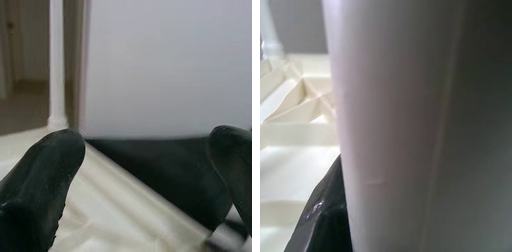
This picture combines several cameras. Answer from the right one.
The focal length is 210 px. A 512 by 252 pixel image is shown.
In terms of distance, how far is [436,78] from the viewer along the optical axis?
45 mm

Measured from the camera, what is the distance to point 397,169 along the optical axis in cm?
5.4

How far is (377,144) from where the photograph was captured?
0.173 feet

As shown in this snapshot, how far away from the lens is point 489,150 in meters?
0.052

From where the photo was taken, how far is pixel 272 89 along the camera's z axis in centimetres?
34.2

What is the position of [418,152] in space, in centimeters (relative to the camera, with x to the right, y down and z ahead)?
(0.8, 0.6, 5.2)

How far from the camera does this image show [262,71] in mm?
370

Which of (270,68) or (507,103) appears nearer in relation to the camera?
(507,103)

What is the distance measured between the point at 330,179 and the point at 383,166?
2.2 centimetres

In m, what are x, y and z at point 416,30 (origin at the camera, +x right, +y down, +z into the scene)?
(0.006, -0.019, 0.042)

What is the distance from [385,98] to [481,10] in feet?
0.083

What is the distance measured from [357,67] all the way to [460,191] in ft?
0.135

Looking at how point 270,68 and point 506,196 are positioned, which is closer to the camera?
point 506,196

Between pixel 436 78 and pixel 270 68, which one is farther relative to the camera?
pixel 270 68

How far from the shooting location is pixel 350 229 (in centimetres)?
6.5

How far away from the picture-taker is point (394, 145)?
0.052m

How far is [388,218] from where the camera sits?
0.061 metres

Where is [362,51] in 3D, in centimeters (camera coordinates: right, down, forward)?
(-0.5, -1.6, 4.6)

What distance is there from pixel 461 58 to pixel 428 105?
0.012m

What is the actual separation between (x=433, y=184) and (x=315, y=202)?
36 millimetres

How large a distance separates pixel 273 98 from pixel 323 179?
0.978 feet
